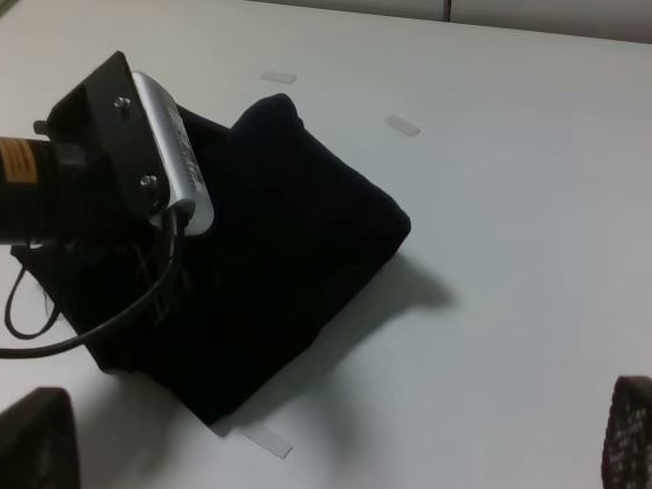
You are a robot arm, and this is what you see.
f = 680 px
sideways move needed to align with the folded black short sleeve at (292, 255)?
0.017m to the left.
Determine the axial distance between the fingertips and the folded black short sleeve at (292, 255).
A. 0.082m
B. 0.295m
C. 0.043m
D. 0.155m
B
